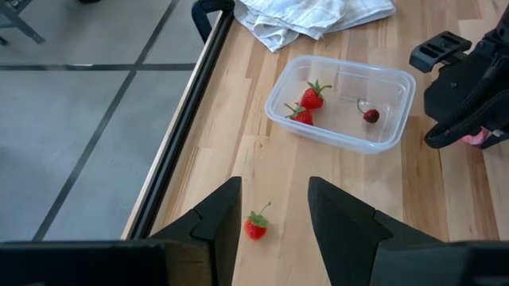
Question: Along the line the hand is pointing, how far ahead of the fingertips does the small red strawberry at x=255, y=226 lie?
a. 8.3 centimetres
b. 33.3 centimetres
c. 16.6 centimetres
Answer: c

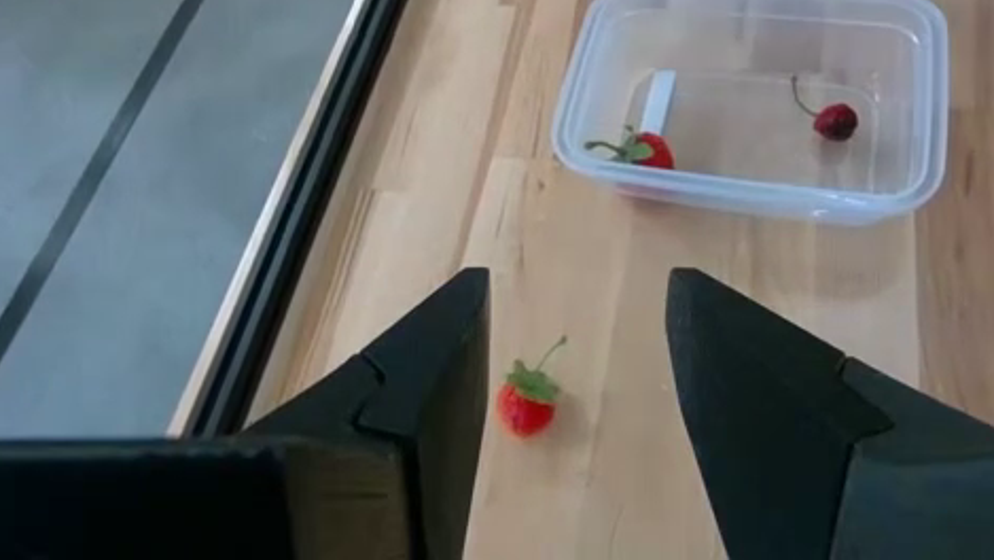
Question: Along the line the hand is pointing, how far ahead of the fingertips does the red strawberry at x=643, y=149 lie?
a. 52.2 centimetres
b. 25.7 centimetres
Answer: b

